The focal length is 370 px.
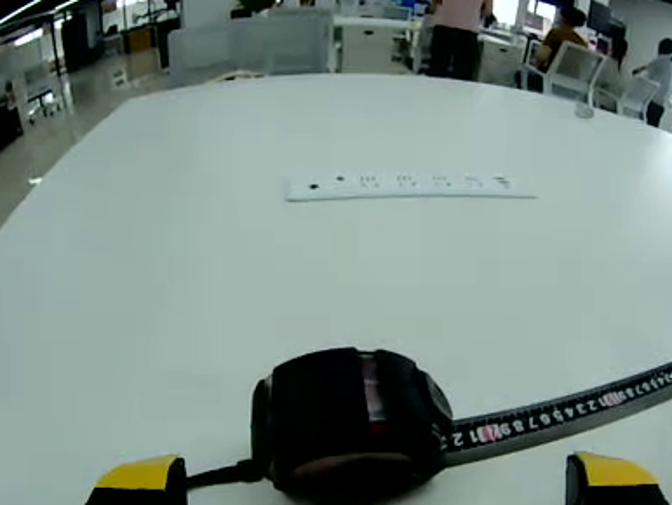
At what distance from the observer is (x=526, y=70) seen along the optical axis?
292.1 centimetres

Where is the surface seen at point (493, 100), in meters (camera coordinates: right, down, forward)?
(0.361, -0.373, 0.769)

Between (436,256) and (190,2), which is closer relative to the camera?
(436,256)

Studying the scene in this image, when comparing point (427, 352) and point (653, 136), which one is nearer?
point (427, 352)

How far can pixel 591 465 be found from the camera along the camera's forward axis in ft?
0.23

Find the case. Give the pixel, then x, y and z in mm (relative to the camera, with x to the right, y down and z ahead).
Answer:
(349, 424), at (3, 60, 119)

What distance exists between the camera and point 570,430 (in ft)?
0.58

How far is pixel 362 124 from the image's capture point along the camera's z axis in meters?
0.57

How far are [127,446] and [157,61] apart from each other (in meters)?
5.74

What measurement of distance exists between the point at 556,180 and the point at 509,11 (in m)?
4.54

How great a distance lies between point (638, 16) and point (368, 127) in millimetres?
7064

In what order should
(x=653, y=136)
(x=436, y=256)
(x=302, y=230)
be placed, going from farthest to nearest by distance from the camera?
(x=653, y=136) → (x=302, y=230) → (x=436, y=256)

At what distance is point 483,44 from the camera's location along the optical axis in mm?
3003

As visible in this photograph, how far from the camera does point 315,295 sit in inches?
11.04

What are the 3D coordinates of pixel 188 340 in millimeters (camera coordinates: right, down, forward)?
(-108, 61, 246)

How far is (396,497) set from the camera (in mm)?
163

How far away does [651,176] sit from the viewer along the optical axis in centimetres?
53.0

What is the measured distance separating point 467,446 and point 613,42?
463.4 centimetres
